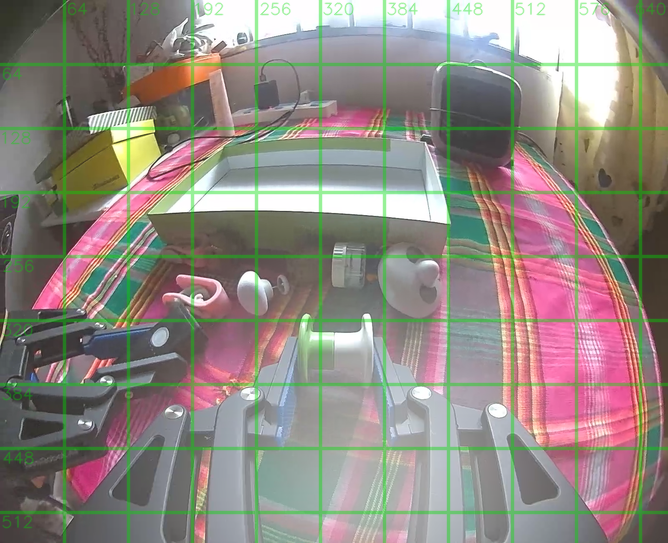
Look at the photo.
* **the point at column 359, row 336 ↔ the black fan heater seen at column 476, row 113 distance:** 301 millimetres
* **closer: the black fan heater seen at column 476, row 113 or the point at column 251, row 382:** the point at column 251, row 382
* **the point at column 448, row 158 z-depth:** 280 millimetres
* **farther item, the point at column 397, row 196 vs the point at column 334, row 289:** the point at column 397, row 196
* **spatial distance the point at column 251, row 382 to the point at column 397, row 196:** 189 millimetres
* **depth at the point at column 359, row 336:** 101 millimetres
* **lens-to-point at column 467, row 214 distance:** 200 millimetres
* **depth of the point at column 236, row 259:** 166 millimetres
